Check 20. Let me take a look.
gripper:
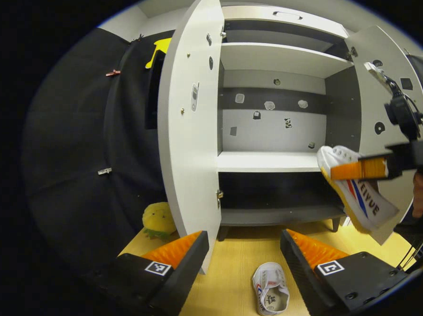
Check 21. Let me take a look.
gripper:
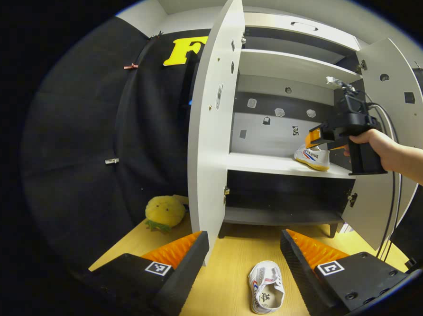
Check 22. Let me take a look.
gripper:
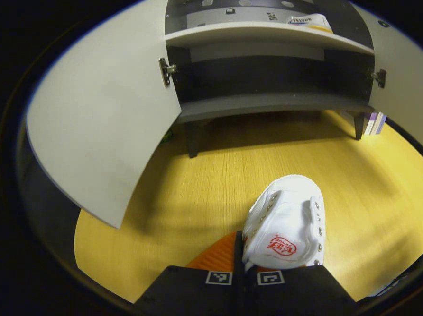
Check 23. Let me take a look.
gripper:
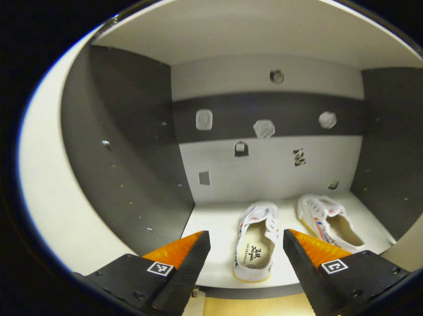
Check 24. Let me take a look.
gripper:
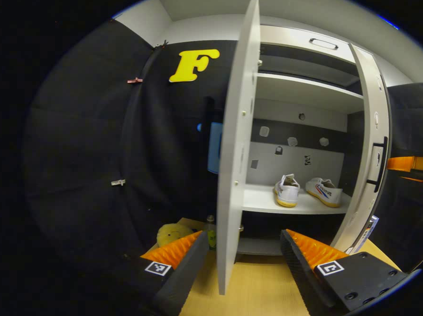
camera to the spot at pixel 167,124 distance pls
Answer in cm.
82.9 centimetres
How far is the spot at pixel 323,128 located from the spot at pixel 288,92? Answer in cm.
28.6 centimetres
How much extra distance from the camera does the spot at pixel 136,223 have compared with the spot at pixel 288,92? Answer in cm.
40.7 centimetres
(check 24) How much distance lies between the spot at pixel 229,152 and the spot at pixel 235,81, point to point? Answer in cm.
8.8 centimetres
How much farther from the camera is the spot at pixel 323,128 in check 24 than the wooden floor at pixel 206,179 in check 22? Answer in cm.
26.6 centimetres
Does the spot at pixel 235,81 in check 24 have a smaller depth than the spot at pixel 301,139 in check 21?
yes
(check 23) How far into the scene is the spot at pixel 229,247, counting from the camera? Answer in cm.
30.2 centimetres
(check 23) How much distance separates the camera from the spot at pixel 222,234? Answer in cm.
34.4 centimetres
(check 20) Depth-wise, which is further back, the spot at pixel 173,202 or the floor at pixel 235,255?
the floor at pixel 235,255
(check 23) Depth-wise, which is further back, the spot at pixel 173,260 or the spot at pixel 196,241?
the spot at pixel 196,241
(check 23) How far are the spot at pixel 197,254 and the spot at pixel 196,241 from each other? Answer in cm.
1.4 centimetres
